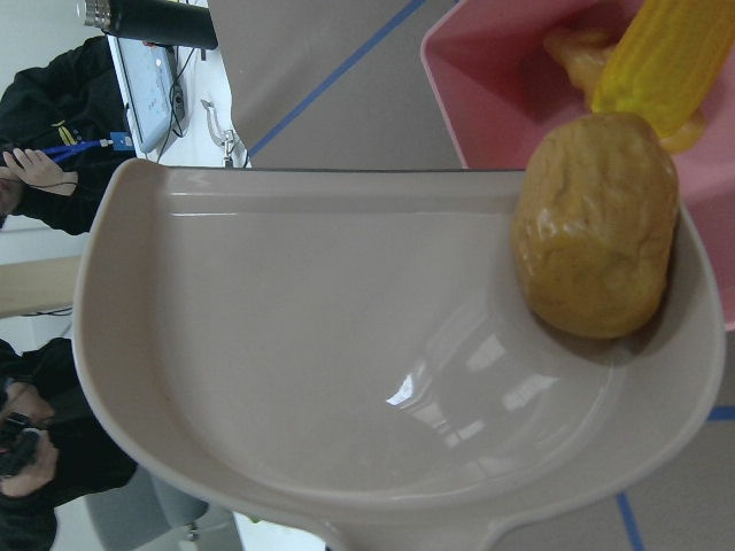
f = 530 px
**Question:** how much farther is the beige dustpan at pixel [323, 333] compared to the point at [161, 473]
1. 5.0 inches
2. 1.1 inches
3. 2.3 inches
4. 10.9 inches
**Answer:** 3. 2.3 inches

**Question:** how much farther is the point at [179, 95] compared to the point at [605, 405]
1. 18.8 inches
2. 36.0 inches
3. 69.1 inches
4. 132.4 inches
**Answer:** 2. 36.0 inches

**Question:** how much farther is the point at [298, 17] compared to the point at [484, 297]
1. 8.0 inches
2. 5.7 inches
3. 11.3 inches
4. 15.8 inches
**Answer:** 4. 15.8 inches

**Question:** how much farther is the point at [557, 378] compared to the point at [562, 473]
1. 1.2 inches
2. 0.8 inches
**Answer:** 1. 1.2 inches

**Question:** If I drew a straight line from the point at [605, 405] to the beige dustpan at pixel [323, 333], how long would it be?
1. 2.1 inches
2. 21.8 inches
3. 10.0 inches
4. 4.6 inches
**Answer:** 4. 4.6 inches

